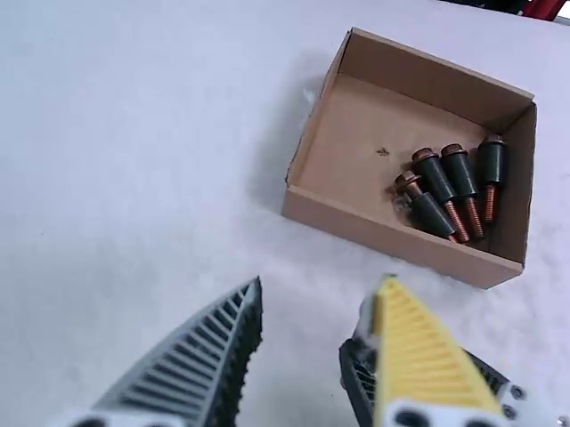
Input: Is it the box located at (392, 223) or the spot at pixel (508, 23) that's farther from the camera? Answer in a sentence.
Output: The spot at pixel (508, 23) is further away.
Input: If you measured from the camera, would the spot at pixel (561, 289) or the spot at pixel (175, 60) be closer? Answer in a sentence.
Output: It looks like the spot at pixel (561, 289) is nearer.
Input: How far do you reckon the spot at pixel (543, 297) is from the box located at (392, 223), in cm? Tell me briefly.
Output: Somewhere around 13.4 cm.
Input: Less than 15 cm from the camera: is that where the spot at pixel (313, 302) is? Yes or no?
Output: No
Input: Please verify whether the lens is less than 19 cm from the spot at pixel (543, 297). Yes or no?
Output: No
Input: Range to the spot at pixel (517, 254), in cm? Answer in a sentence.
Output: That's 25.5 cm.
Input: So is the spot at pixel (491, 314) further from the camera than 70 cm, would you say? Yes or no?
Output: No
